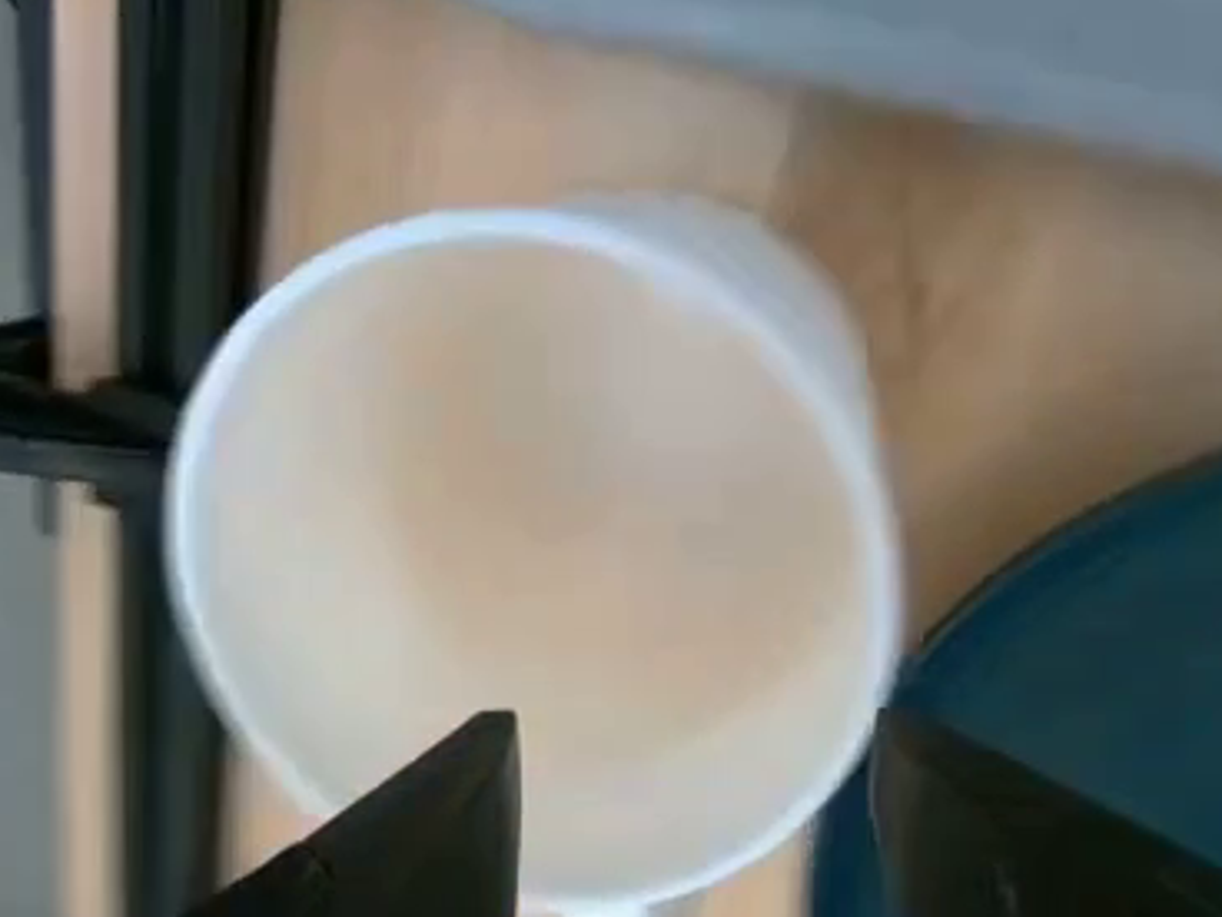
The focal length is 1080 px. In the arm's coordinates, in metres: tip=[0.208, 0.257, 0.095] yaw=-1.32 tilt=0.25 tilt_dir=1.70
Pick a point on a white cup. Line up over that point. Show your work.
White cup: at (529, 493)
Where the gripper would land: (797, 503)
Offset right in the picture ~ -0.054 m
Offset up in the picture ~ -0.002 m
Picture right, in the arm's axes = (cos(yaw), sin(yaw)) = (cos(-1.32), sin(-1.32)) = (0.248, -0.969)
Picture up, in the arm's axes = (-sin(yaw), cos(yaw)) = (0.969, 0.248)
Move = offset right * picture right + offset up * picture up = -0.054 * (0.248, -0.969) + (-0.002) * (0.969, 0.248) = (-0.015, 0.052) m
Target = tip + move = (0.208, 0.257) + (-0.015, 0.052) = (0.193, 0.309) m
Distance to move = sqrt((-0.015)**2 + 0.052**2) = 0.054 m
Already lined up (within 0.02 m)? 0.054 >= 0.02, so no
